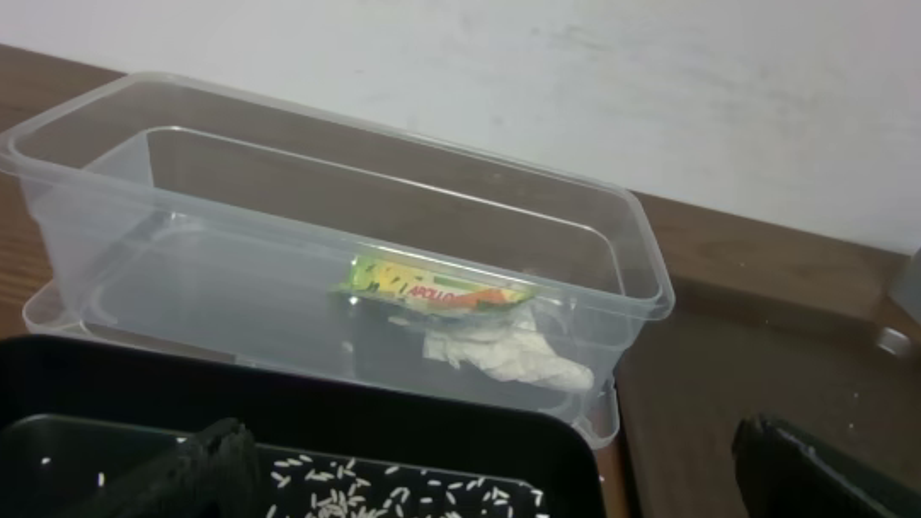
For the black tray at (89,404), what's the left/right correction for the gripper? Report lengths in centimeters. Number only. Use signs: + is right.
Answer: -18.0
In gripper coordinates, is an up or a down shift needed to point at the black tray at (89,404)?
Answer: down
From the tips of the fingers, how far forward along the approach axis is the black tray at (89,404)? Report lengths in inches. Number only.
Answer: 4.6
